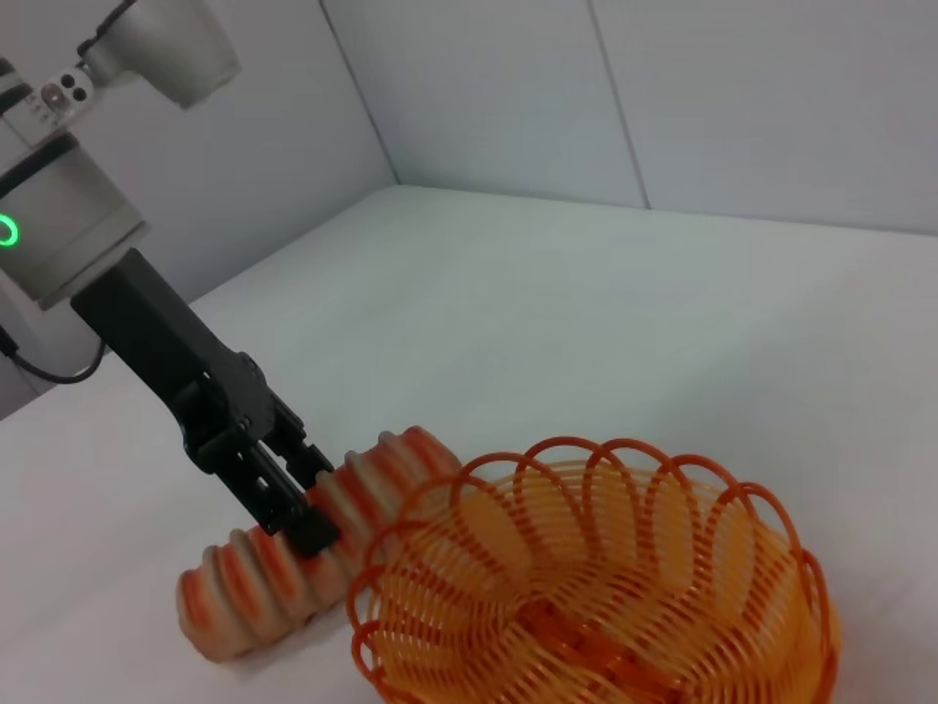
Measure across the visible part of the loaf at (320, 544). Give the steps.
Actual size ≈ 15.4 cm
Opposite edges: (185, 635), (453, 456)
Size in pixels = sqrt((453 - 185)^2 + (635 - 456)^2) = 322 px
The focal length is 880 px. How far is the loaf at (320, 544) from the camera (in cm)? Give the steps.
Depth = focal length * actual size / size in pixels = 880 * 15.4 / 322 = 42.1 cm
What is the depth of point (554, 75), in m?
0.718
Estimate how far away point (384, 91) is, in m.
0.990
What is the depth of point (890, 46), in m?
0.470
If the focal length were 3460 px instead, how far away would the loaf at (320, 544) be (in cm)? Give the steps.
Depth = focal length * actual size / size in pixels = 3460 * 15.4 / 322 = 165.5 cm
